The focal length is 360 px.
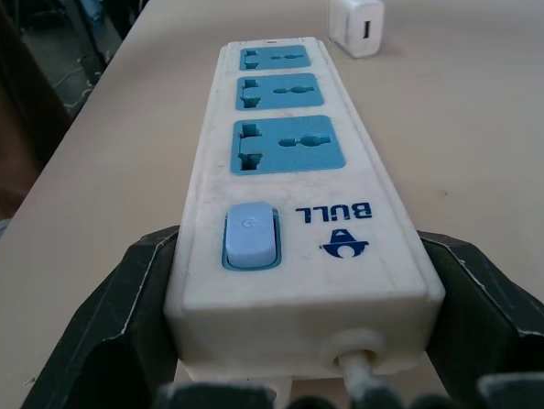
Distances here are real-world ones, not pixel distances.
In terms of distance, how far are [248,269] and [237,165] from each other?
40 millimetres

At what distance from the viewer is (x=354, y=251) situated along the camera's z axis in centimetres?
7.6

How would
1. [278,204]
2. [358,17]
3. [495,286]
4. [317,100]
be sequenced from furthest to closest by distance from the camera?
[358,17] > [317,100] > [278,204] > [495,286]

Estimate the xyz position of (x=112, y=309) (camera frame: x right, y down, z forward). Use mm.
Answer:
(-27, 18, 61)

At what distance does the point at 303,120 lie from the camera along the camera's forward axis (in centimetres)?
12.5

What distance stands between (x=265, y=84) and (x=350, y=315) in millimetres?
109

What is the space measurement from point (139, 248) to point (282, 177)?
4.2 cm

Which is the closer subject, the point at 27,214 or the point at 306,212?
the point at 306,212

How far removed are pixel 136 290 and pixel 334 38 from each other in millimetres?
261

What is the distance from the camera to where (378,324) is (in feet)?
0.23

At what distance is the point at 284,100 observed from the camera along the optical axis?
13.8cm

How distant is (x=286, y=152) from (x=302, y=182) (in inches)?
0.66

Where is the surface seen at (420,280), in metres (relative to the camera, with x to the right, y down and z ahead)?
(0.029, 0.015, 0.070)

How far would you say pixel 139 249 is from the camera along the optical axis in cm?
7.6

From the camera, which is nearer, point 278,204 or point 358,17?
point 278,204

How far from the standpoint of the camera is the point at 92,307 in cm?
6.2

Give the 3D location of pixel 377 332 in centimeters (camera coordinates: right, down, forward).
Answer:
(2.1, 2.5, 7.2)

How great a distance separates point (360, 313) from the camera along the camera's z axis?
0.227 ft

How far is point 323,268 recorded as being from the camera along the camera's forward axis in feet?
0.24

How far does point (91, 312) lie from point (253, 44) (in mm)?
170

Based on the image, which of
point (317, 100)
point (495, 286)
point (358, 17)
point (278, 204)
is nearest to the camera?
point (495, 286)

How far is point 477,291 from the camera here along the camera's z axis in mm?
64

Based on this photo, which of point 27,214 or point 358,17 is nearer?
point 27,214
